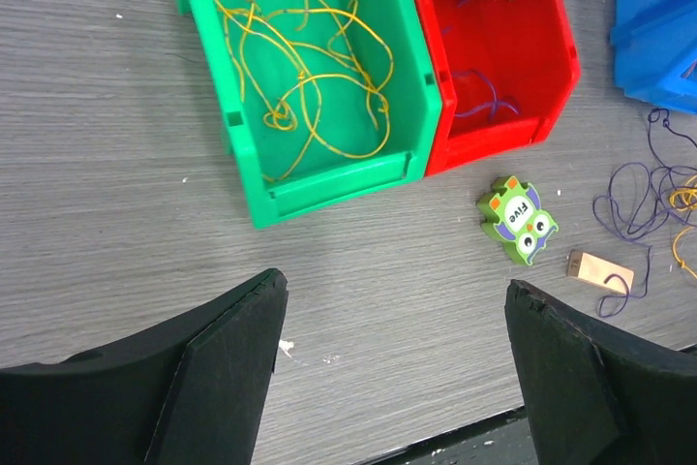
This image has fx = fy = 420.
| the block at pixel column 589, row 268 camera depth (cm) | 39 |
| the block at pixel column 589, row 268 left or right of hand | right |
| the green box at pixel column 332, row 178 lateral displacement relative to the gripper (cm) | 4 to the left |
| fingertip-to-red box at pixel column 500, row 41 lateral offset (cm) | 8 to the right |
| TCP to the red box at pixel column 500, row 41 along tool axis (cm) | 26 |
